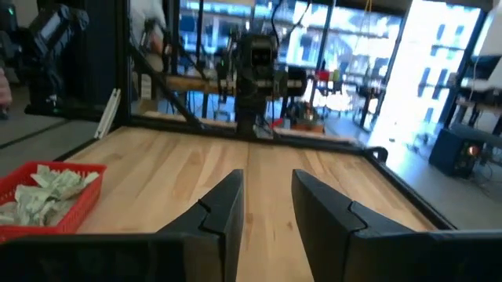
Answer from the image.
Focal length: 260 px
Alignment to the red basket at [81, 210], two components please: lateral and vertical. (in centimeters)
Roughly 23.1 centimeters left and 14.7 centimeters down.

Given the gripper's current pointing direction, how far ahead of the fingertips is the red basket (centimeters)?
Looks like 18.2 centimeters.

